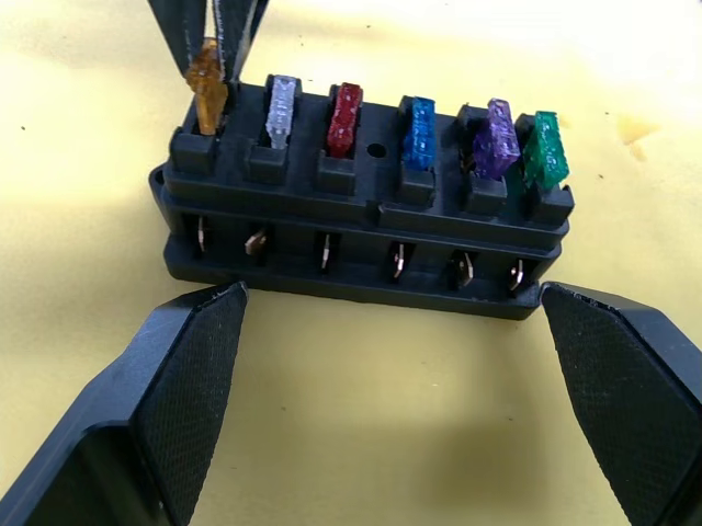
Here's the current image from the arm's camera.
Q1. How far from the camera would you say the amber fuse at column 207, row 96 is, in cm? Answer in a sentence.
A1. Measured from the camera, the amber fuse at column 207, row 96 is 8.8 centimeters away.

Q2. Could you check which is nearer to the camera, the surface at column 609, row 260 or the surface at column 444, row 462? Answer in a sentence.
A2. Looking at the surface at column 609, row 260 and the surface at column 444, row 462, what sits nearer the lens is the surface at column 444, row 462.

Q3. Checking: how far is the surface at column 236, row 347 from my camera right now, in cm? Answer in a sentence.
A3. The camera is separated from the surface at column 236, row 347 by 9.5 centimeters.

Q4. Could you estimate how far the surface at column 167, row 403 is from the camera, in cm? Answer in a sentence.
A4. Measured from the camera, the surface at column 167, row 403 is 6.2 centimeters away.

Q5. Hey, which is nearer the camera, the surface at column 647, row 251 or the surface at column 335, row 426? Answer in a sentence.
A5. Comparing the surface at column 647, row 251 with the surface at column 335, row 426, the nearer to the camera is the surface at column 335, row 426.

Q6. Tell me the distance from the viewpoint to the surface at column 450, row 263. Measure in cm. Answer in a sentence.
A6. The surface at column 450, row 263 sits 10.9 centimeters from the camera.

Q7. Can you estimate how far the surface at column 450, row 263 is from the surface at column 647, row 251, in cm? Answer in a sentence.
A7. The 3D distance between the surface at column 647, row 251 and the surface at column 450, row 263 comes to 7.7 centimeters.

